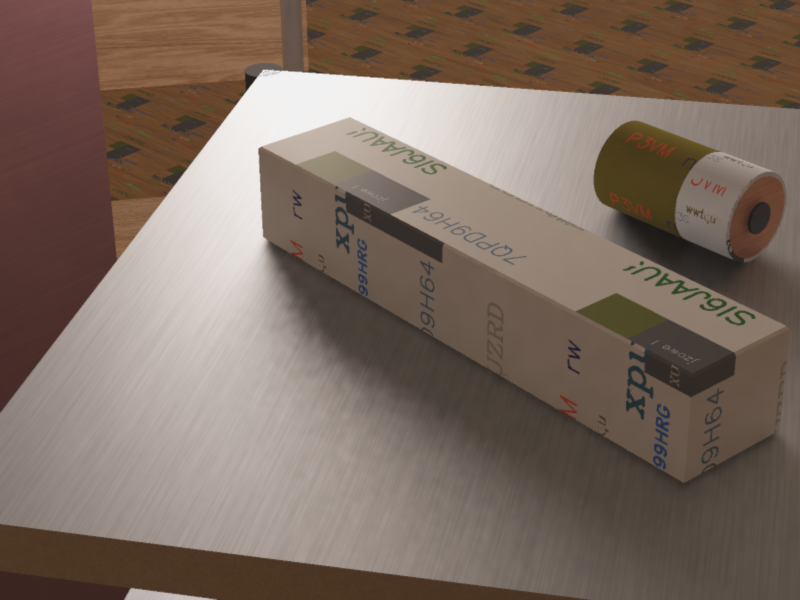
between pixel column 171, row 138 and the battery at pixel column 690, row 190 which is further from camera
pixel column 171, row 138
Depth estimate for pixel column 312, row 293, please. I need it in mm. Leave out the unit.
602
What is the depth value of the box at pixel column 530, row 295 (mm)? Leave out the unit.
528
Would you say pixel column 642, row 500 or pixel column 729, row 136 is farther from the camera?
pixel column 729, row 136
